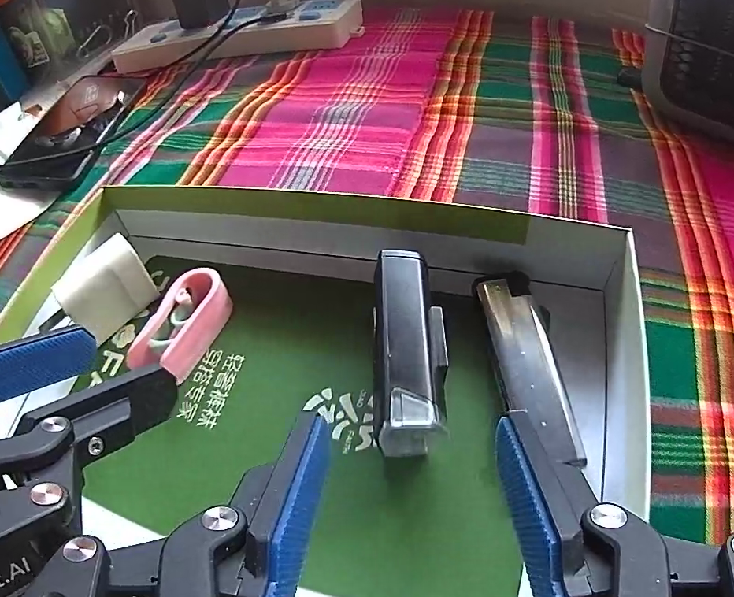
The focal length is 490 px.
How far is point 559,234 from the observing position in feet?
0.541

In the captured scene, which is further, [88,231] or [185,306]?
[88,231]

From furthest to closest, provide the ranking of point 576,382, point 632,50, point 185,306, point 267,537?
point 632,50 → point 185,306 → point 576,382 → point 267,537

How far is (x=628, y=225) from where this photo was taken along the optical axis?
0.673ft

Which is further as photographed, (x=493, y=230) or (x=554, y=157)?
(x=554, y=157)

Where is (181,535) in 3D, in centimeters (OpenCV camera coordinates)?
(-3.3, 4.1, 7.3)

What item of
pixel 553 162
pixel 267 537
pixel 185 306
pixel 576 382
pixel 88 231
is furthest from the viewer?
pixel 553 162

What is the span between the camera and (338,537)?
136mm

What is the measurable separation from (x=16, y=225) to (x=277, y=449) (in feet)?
0.801

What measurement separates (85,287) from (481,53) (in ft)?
1.045

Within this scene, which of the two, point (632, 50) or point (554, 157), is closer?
point (554, 157)

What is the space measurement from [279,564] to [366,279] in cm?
14.4

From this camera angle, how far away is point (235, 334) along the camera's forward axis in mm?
190

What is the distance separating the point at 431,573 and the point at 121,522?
108mm

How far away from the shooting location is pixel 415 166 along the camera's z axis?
24.7 centimetres

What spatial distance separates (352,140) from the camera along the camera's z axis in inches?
10.60

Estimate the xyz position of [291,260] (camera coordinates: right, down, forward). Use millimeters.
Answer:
(-33, -17, 212)

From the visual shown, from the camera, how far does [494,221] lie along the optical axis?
6.68 inches

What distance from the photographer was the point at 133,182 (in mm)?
269

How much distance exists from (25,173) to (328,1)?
298 millimetres

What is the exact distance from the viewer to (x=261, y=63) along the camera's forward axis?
0.367 m

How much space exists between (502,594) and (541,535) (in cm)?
6.4

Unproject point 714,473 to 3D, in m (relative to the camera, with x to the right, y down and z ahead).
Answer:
(0.118, 0.061, 0.127)
